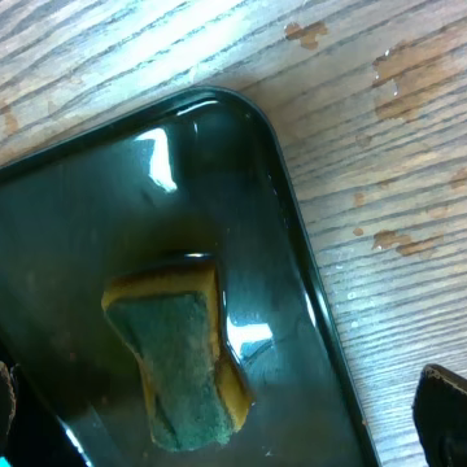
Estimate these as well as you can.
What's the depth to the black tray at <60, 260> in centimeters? Around 21.8 cm
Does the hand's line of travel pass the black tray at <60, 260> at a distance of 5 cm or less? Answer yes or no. No
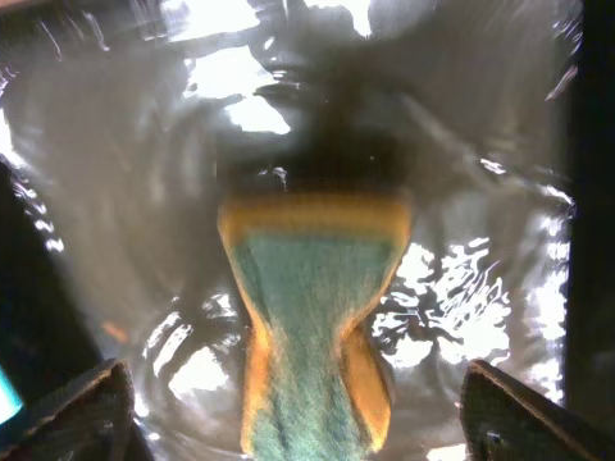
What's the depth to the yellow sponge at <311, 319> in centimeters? Around 12.6 cm
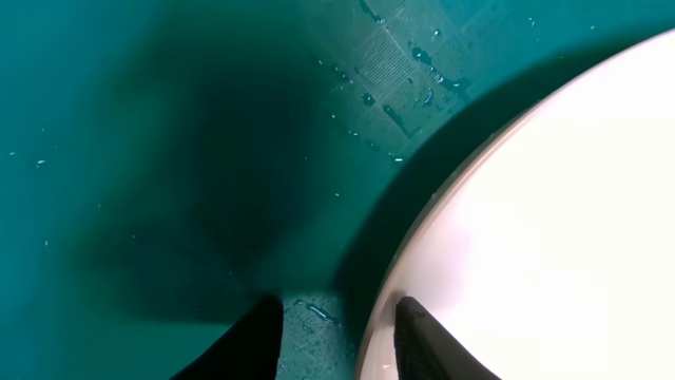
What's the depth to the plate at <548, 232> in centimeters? Around 9.7 cm
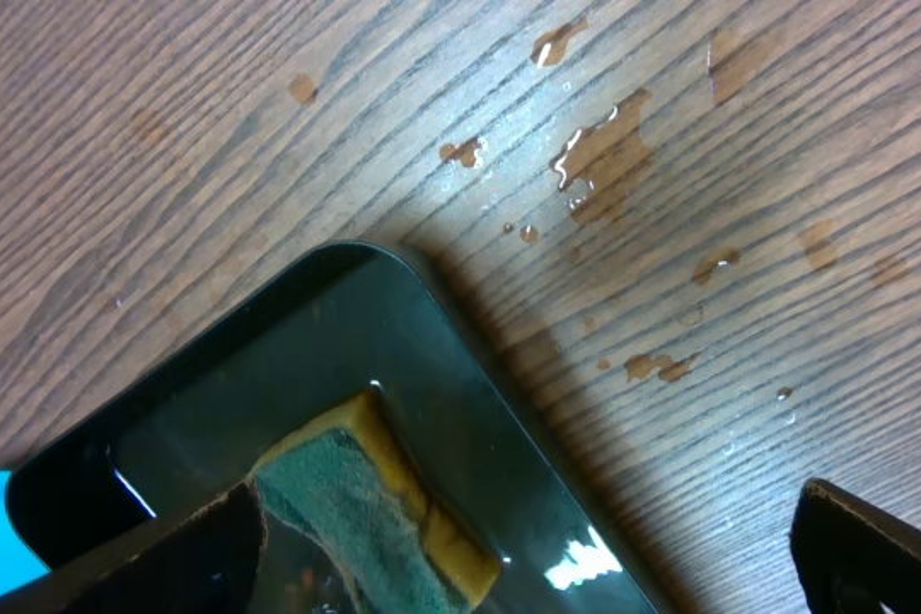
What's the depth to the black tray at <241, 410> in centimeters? Around 22.5 cm
